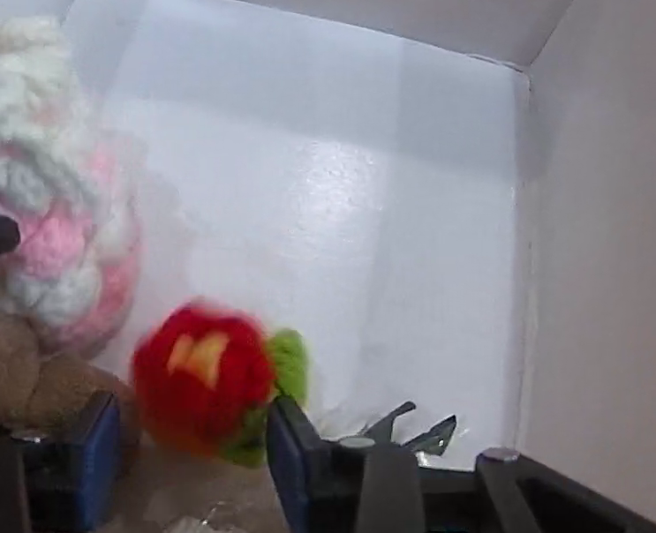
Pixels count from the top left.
### Distance of point 9,527 from the lens? Give it in cm. Just the number.
6.4

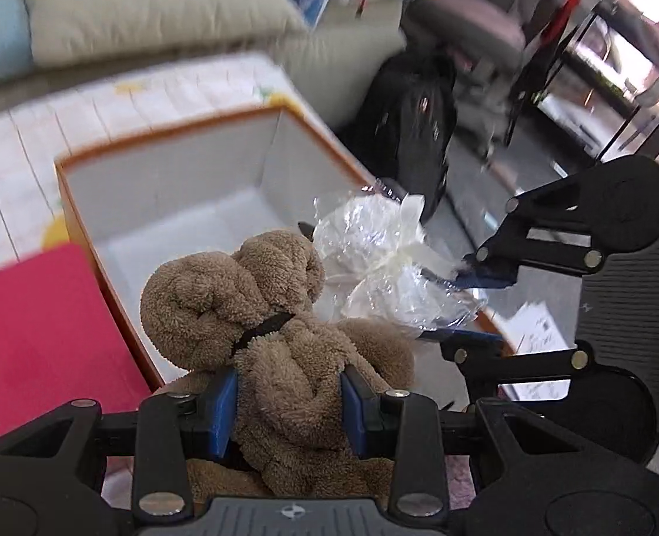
### Distance of point 333,183 from the lens? Give it in cm. Just the number.
37.0

